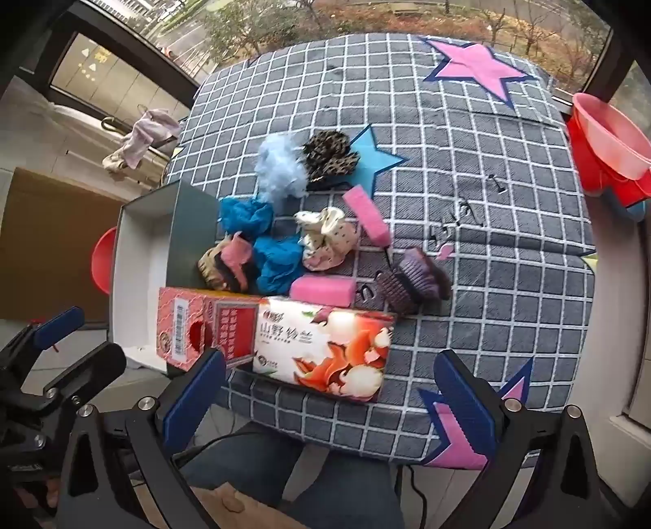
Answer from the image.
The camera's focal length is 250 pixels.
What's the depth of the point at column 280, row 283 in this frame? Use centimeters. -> 31.7 cm
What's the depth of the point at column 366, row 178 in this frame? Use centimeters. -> 32.6 cm
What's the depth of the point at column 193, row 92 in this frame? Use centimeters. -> 78.9 cm
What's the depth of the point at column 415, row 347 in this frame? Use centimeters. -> 28.8 cm
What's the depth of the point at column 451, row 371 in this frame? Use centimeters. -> 8.8 cm
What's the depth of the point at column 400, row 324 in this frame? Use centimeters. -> 29.6 cm
